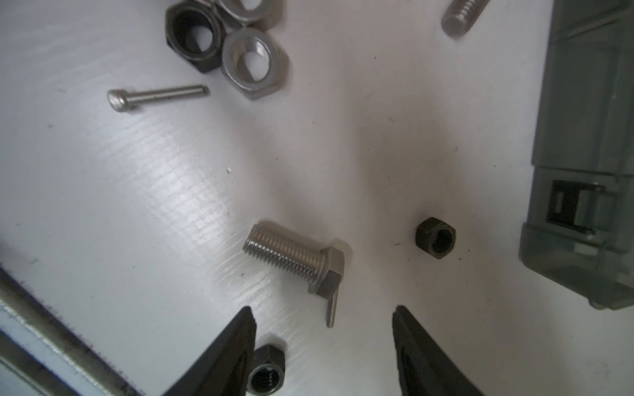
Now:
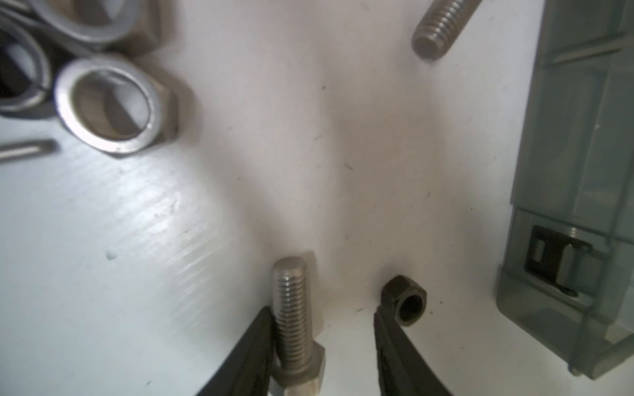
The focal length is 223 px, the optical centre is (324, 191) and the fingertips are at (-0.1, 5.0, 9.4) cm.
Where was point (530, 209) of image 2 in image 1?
[550, 166]
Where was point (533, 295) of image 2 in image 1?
[554, 242]
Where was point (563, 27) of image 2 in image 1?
[572, 8]
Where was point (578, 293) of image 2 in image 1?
[595, 230]
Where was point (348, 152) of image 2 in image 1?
[391, 108]
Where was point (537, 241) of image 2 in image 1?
[557, 194]
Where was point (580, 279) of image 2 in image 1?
[595, 217]
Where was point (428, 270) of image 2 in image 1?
[456, 218]
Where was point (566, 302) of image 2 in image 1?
[584, 241]
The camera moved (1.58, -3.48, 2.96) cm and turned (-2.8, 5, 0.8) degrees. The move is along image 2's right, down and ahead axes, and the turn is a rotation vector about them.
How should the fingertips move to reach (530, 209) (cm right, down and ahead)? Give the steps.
In image 1: (550, 166)
Lens distortion: small
Corrected for the turn = (550, 166) rotated by (2.8, -5, -0.8) degrees = (515, 154)
Shift in y = 154 - 209 = -55 px
Pixels from centre = 154 - 191 = -37 px
Depth = (focal length × move down - pixels from centre × move ahead) / shift = (223 × (-3.48) - (-37) × 2.96) / (-55) = (-776.04 - (-109.52)) / (-55) = -666.52 / (-55) = 12.1 cm
Right of the camera = (x - centre x) × depth / focal length = (530 - 324) × 12.1 / 223 = 11.2 cm
Down from the camera = (y - centre y) × depth / focal length = (209 - 191) × 12.1 / 223 = 1.0 cm
Offset = (right, down, depth) - fingertips = (11.2, 1.0, 12.1) - (-0.1, 5.0, 9.4) = (11.3, -4.0, 2.7) cm
If I closed now, would that point be between the fingertips? no
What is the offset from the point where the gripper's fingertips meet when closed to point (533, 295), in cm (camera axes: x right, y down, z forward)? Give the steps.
In image 1: (554, 242)
Lens distortion: small
Corrected for the turn = (554, 242) rotated by (2.8, -5, -0.8) degrees = (516, 224)
Shift in y = 224 - 295 = -71 px
Pixels from centre = 224 - 191 = 33 px
Depth = (focal length × move down - pixels from centre × move ahead) / shift = (223 × (-3.48) - 33 × 2.96) / (-71) = (-776.04 - 97.68) / (-71) = -873.72 / (-71) = 12.3 cm
Right of the camera ≈ 11.5 cm
Down from the camera ≈ 5.4 cm
Offset = (right, down, depth) - fingertips = (11.5, 5.4, 12.3) - (-0.1, 5.0, 9.4) = (11.6, 0.4, 2.9) cm
If I closed now, would that point be between the fingertips? no
